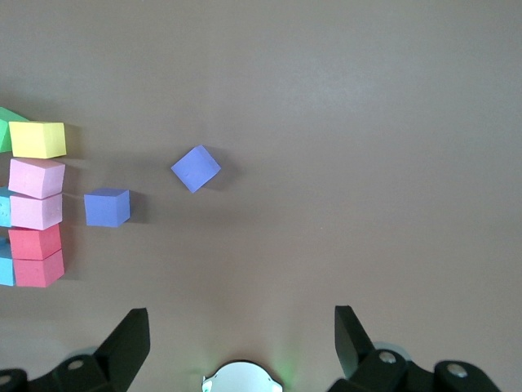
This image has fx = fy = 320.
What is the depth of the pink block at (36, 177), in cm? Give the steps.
True size ≈ 7.2 cm
Edge pixels: (35, 196), (38, 158)
Size in pixels = √((38 − 35)² + (196 − 158)²) = 38 px
Distance from the camera = focal length × true size / size in pixels = 320 × 7.2 / 38 = 60.6 cm
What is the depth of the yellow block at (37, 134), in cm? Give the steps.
True size ≈ 6.4 cm
Edge pixels: (37, 122), (37, 158)
Size in pixels = 158 − 122 = 36 px
Distance from the camera = focal length × true size / size in pixels = 320 × 6.4 / 36 = 56.9 cm
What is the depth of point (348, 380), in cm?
9.0
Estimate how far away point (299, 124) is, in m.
0.601
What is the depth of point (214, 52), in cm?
57.2
